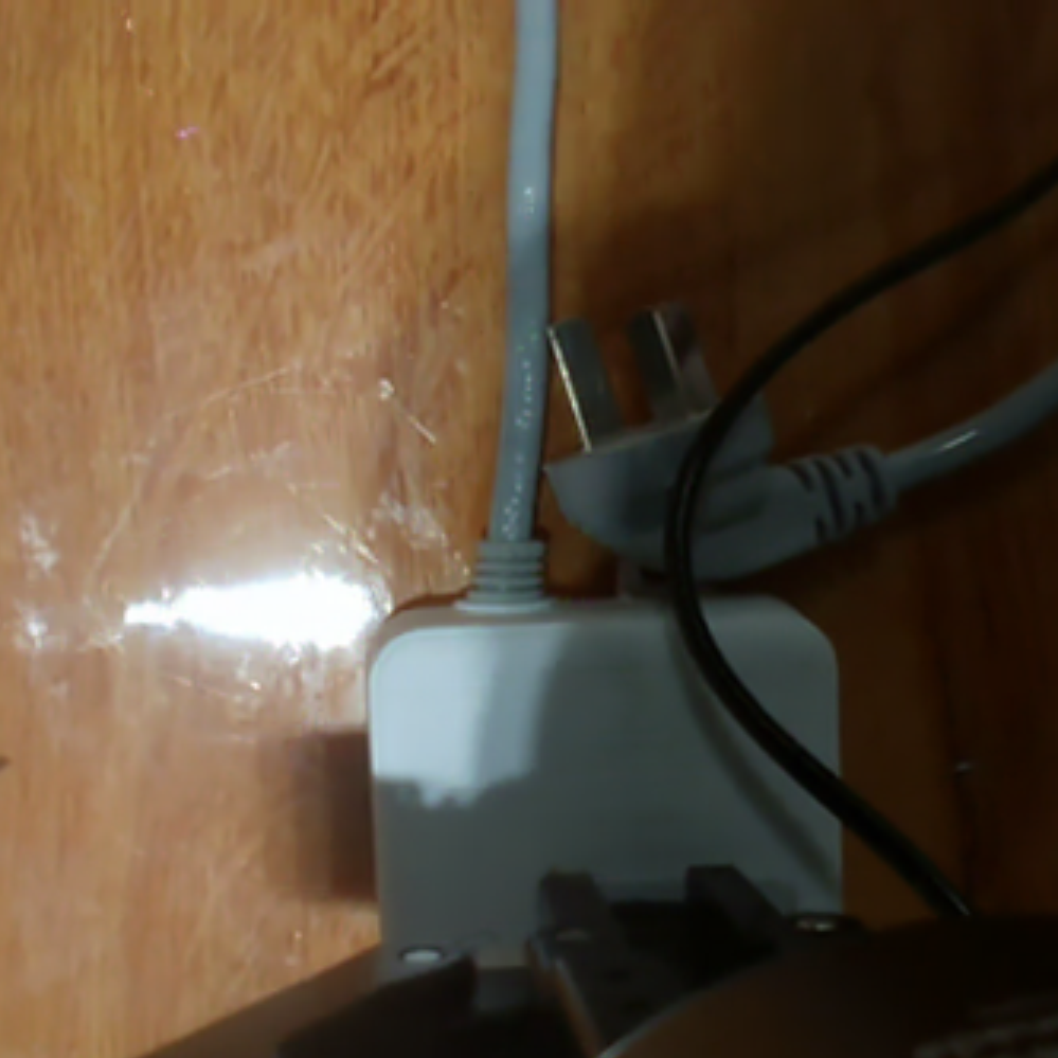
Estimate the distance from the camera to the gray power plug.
217 mm
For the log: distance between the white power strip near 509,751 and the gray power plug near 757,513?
52 mm
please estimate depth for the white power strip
213 mm
